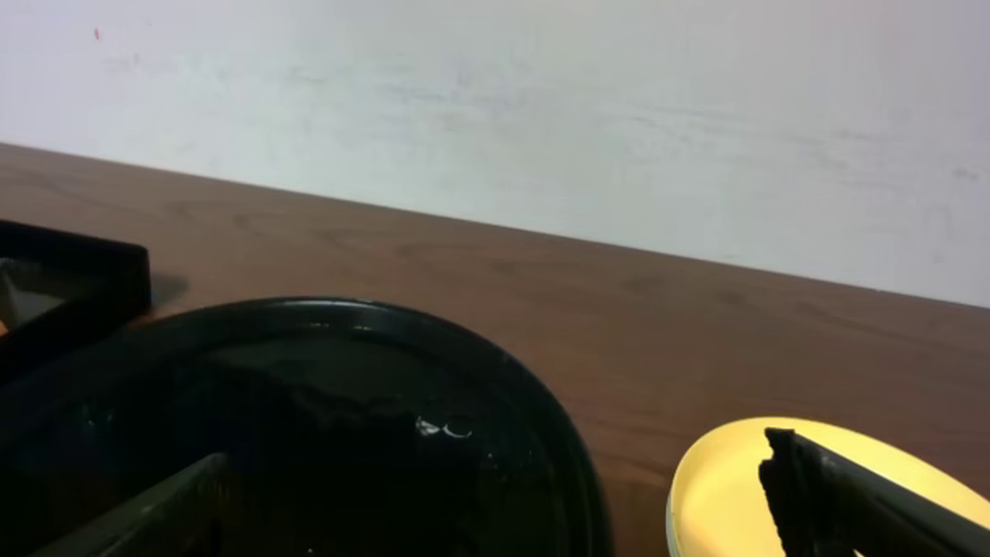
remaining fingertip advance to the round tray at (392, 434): 19.2 centimeters
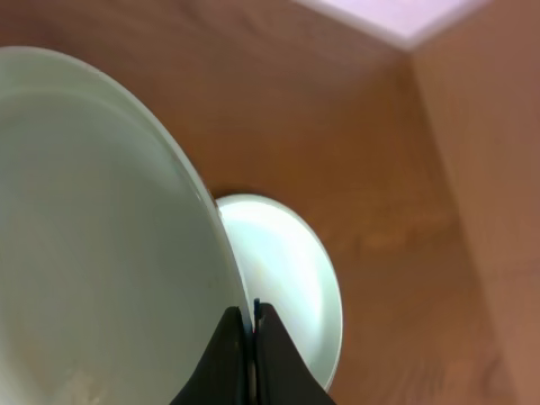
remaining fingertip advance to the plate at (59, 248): 3.6 centimeters
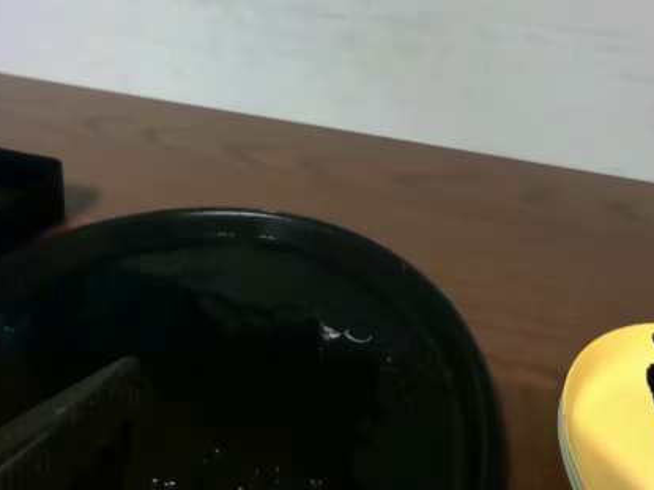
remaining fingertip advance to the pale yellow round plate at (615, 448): 12.6 centimeters
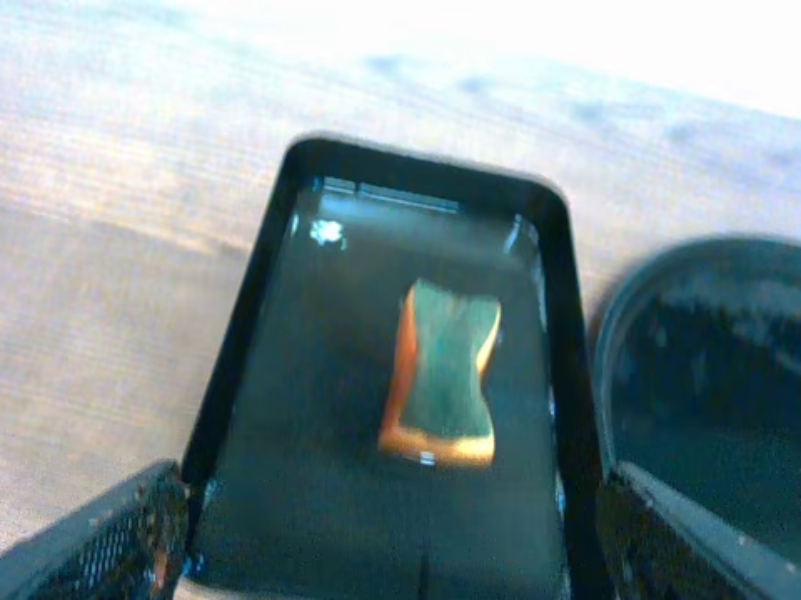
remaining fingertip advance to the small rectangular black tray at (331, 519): 11.1 centimeters
